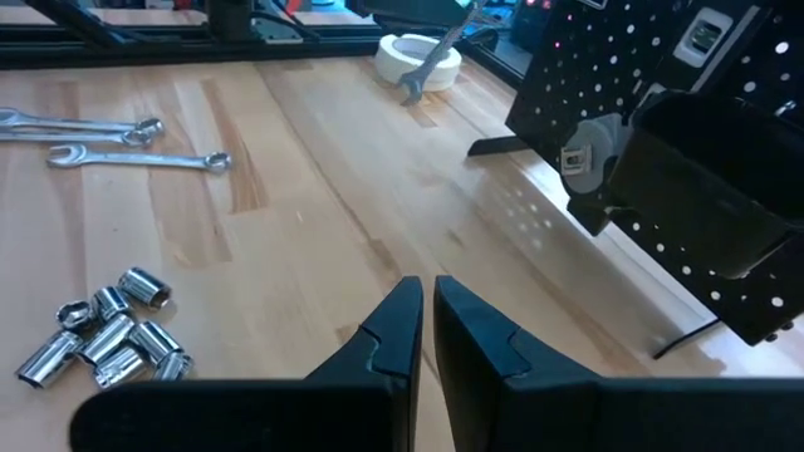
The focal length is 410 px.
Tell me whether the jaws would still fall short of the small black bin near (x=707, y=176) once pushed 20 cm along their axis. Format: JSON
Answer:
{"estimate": false}
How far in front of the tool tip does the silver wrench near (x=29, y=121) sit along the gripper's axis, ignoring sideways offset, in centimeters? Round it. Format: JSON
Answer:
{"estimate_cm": 27}
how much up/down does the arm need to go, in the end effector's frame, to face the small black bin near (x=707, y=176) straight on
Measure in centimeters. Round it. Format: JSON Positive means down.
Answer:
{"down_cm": -1}
